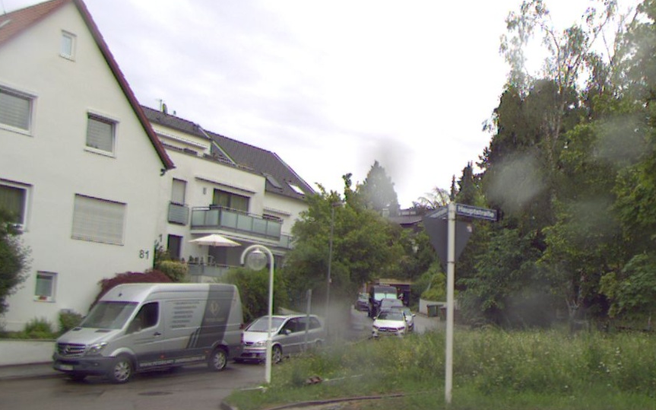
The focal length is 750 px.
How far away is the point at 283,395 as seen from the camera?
12876 millimetres

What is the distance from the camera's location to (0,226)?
2284 cm

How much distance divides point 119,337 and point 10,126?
8.31 metres

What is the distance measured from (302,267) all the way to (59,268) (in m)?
14.5

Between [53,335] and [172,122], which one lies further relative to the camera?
[172,122]

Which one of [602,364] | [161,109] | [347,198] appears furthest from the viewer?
[161,109]

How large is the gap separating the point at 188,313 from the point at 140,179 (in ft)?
24.8

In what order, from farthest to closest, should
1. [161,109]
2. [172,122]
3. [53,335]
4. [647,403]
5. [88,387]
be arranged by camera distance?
[161,109]
[172,122]
[53,335]
[88,387]
[647,403]

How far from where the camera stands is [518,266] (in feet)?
88.1

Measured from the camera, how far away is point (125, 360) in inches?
802

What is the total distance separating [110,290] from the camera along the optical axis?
21.5m

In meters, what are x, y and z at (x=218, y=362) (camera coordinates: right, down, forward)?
(-3.34, 4.68, 23.26)

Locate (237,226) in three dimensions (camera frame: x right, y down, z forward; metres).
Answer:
(-4.71, 1.13, 40.50)

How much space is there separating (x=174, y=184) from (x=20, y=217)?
15.6m

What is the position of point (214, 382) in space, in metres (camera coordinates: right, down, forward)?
(-2.78, 4.22, 18.59)

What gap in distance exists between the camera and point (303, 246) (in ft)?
125

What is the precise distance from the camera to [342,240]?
135 feet

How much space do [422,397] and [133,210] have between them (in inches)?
809

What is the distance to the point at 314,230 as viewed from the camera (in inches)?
1647

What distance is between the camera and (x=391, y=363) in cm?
1498

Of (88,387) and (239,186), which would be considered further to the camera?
(239,186)

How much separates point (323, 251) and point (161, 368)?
17.3 metres

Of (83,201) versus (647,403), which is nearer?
(647,403)
